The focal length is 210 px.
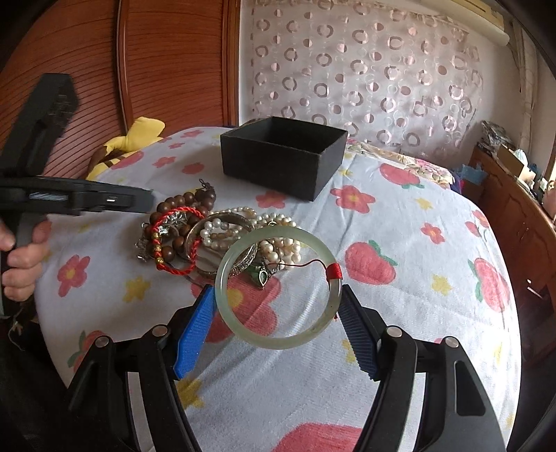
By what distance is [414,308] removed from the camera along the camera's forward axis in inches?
5.42

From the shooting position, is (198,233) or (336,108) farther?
(336,108)

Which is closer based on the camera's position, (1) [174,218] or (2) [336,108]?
(1) [174,218]

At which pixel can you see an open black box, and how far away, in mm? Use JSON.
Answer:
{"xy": [285, 156], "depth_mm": 210}

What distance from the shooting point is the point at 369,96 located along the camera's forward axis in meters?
1.52

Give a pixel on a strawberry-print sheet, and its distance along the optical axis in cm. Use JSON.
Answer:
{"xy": [417, 313], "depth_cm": 13.4}

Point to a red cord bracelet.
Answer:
[181,240]

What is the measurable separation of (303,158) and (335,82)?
6.442ft

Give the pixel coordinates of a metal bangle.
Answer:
(209, 226)

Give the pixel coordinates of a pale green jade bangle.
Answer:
[278, 342]

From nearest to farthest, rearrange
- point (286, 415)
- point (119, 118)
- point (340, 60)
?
point (286, 415), point (119, 118), point (340, 60)

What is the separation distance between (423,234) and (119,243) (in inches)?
12.88

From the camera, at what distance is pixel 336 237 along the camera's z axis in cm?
19.4

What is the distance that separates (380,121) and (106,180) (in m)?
2.07

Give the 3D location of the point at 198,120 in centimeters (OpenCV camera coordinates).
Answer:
(-44.9, -65.2, 104.7)

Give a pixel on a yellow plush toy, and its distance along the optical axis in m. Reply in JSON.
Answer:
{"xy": [129, 139], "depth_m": 0.545}

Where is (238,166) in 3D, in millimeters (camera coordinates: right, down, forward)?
(-47, -83, 248)

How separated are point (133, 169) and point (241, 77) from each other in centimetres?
221.7

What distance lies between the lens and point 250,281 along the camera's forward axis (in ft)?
0.51

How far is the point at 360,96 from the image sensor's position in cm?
155.1

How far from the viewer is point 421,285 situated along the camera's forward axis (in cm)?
15.3

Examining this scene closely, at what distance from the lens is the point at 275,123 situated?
31.1 cm

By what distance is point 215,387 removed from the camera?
0.10 metres
